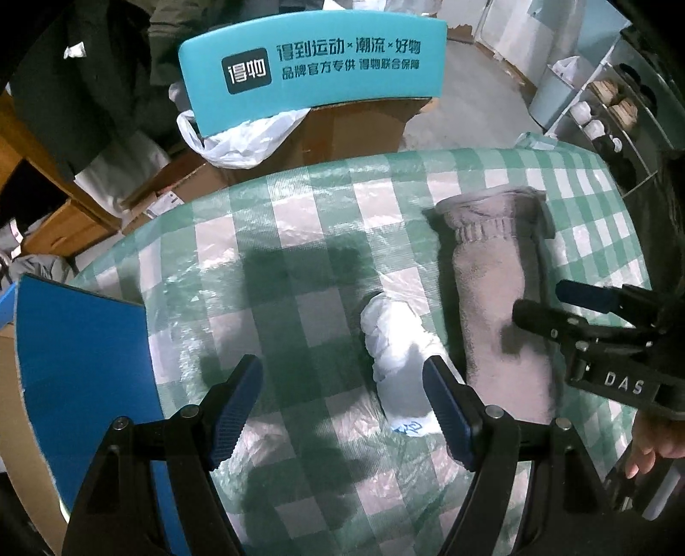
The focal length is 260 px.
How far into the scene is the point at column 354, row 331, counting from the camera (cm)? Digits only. 17.1
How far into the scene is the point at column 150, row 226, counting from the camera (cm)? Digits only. 16.2
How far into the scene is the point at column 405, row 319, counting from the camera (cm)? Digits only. 14.1
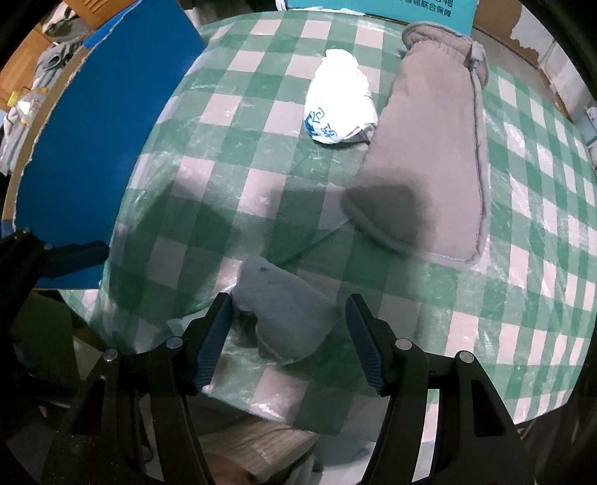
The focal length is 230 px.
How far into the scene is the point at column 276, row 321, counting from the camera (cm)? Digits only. 10.4
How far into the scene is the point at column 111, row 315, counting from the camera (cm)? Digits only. 15.5
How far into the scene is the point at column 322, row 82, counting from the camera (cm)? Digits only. 13.6
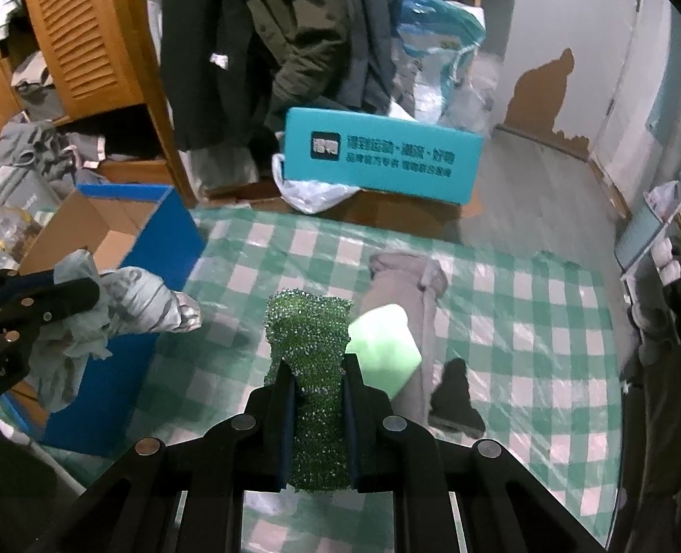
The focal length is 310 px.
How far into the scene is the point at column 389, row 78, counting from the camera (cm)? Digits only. 42.9
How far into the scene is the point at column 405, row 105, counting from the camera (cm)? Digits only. 48.5
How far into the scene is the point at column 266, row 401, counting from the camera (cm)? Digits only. 8.9
